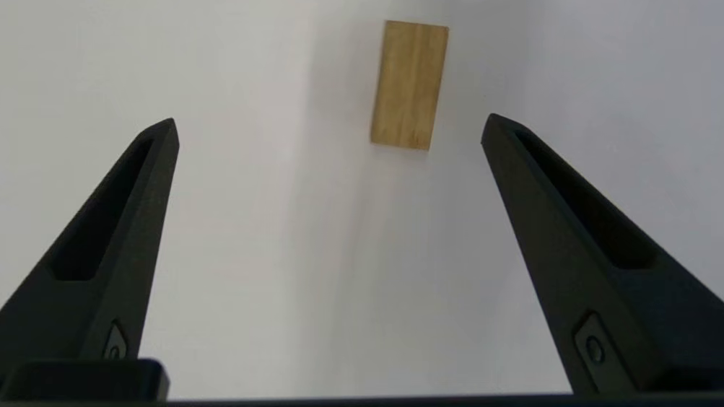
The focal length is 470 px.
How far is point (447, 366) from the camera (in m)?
0.28
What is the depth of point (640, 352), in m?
0.07
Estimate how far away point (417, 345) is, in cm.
28.5
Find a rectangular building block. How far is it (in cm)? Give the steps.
Pixel: (415, 41)
Edges: (401, 147), (417, 24)
Size in pixels = sqrt((417 - 401)**2 + (147 - 24)**2) = 124 px
Real size ~ 5.7 cm
Distance = focal length * real size / size in pixels = 470 * 5.7 / 124 = 21.6 cm
